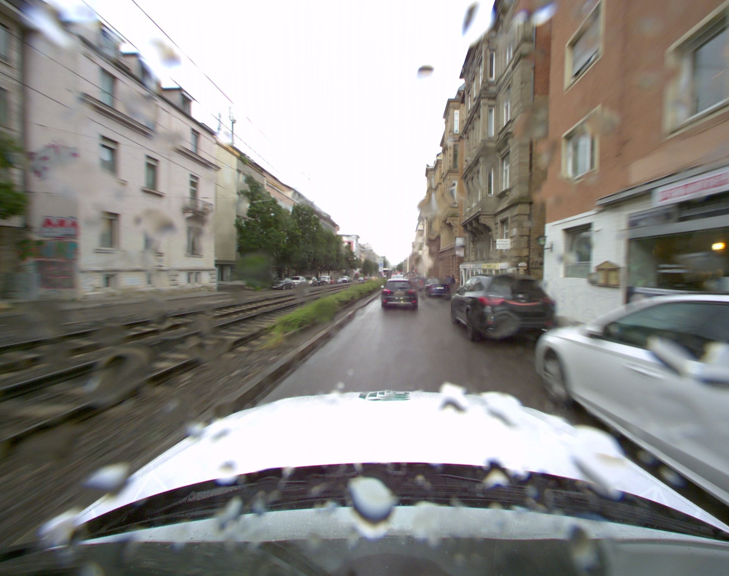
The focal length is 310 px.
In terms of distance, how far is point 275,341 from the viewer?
6761 mm

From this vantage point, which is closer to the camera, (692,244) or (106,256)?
(692,244)

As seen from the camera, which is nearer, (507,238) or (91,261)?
(507,238)

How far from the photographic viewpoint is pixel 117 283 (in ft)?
64.7

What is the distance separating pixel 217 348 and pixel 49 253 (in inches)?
715

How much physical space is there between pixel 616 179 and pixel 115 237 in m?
25.0

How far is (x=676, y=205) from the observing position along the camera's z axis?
19.9 ft

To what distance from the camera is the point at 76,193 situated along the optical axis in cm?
1724

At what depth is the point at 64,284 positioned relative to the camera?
17.6m

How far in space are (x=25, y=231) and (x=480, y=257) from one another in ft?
88.2

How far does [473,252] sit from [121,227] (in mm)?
23835

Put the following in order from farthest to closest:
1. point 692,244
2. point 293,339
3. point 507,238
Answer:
point 507,238 → point 692,244 → point 293,339

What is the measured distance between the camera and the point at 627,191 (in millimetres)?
7067

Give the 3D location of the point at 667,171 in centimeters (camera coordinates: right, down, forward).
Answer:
(654, -248, 622)

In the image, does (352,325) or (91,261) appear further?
(91,261)

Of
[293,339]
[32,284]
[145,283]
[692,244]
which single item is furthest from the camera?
[145,283]

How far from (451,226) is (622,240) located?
85.2 ft

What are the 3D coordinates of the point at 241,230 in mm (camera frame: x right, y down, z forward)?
(-13730, -6477, 35310)

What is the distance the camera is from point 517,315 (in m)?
6.06

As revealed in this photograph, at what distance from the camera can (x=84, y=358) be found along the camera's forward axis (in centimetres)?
554

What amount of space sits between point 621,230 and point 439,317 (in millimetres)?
5841

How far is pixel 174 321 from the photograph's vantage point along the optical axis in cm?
1007

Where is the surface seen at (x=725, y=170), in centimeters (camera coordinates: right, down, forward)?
(610, -195, 480)
